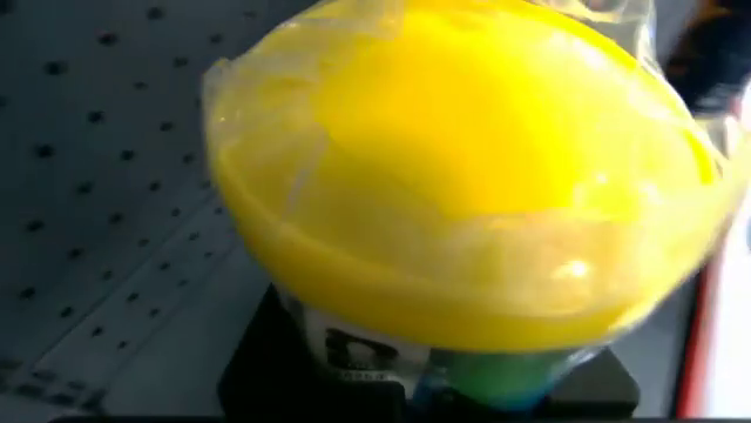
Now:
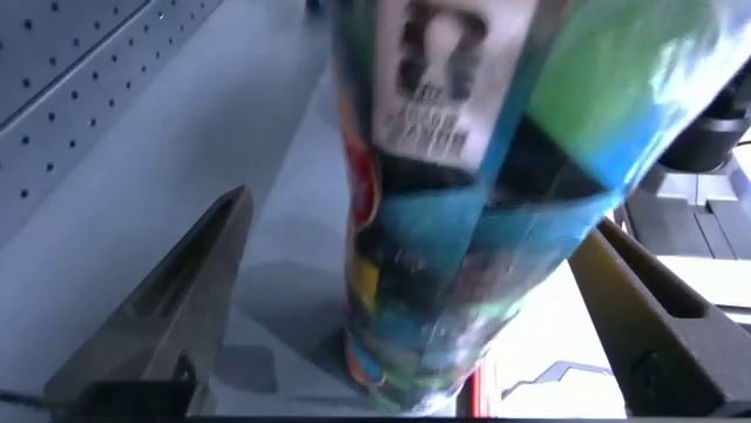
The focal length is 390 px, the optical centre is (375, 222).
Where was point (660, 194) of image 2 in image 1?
out of view
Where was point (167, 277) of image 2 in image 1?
on the gripper
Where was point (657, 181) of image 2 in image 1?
out of view
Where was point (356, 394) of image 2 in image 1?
out of view
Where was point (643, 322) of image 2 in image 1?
on the gripper
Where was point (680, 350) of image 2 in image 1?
on the gripper
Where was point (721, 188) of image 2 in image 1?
out of view
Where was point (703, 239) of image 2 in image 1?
out of view
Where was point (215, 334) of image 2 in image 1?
on the gripper
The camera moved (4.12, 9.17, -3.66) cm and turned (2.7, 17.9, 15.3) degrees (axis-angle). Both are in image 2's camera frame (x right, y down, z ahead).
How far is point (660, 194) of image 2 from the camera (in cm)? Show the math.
In image 1: out of view, so can't triangulate
Depth: about 43.7 cm
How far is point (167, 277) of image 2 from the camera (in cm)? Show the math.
In image 1: it moves with the camera, so can't triangulate
Depth: about 8.6 cm
